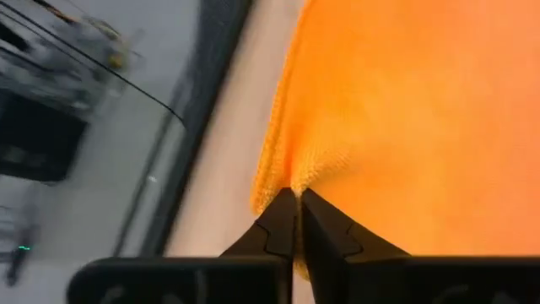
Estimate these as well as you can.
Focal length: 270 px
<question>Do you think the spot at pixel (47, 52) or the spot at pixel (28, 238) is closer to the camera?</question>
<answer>The spot at pixel (28, 238) is in front.</answer>
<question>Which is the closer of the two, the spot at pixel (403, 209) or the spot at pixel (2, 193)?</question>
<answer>Pretty sure it's the spot at pixel (403, 209).</answer>
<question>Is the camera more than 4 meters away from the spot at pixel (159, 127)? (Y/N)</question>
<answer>N</answer>
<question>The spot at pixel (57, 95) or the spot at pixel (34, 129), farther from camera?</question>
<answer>The more distant is the spot at pixel (57, 95).</answer>
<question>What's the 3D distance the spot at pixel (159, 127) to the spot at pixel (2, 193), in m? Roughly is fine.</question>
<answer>Roughly 1.5 meters in a straight line.</answer>
